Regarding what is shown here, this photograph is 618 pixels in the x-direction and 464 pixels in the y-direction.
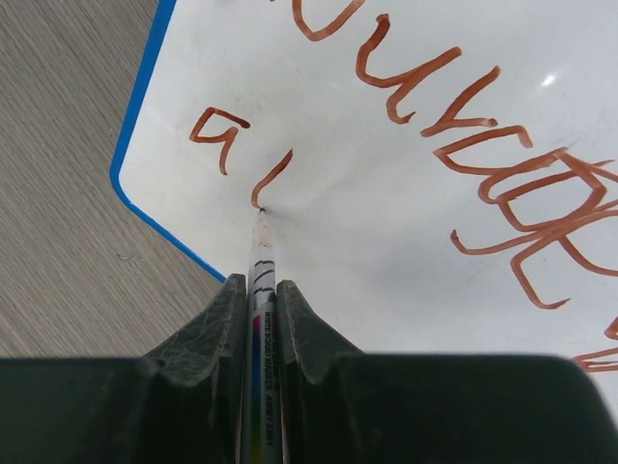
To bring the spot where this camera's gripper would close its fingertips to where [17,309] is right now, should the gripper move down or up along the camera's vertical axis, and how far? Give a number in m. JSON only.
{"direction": "down", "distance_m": 0.029}

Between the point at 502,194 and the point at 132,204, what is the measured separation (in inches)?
7.26

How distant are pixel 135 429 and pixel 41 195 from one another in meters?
0.257

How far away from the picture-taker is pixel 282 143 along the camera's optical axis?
0.540 feet

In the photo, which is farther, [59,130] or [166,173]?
[59,130]

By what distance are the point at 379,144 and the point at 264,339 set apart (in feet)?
0.255

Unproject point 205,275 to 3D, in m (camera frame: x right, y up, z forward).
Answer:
(-0.067, -0.028, 0.266)

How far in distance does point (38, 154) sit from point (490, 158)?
24.3cm

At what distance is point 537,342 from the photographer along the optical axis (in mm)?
179

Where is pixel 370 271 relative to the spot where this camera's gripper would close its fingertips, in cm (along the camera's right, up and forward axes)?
(4.4, 0.2, 4.4)

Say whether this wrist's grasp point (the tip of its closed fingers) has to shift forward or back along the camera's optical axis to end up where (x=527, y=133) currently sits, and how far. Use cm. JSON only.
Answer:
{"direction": "back", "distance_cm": 1.9}

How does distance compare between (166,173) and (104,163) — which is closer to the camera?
(166,173)

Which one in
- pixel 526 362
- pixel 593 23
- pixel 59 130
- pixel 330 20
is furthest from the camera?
pixel 59 130

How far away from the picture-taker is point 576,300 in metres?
0.159

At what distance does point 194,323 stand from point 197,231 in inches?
5.14

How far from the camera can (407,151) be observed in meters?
0.147

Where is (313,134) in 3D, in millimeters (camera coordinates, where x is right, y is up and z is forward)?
(1, 36, 157)

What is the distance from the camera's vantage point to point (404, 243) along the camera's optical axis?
174 millimetres

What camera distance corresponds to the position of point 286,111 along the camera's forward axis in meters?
0.154

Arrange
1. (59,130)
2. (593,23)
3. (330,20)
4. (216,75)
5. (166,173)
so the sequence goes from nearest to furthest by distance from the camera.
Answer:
(593,23)
(330,20)
(216,75)
(166,173)
(59,130)

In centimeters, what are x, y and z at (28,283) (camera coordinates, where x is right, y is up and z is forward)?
(-17.6, -3.2, 24.6)

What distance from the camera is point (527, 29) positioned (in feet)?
0.369

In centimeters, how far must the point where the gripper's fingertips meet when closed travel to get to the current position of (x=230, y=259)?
8.3

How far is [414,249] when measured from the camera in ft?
0.571

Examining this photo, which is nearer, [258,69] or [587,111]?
[587,111]

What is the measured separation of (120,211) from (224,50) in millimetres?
145

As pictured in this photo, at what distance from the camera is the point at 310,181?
0.172 metres
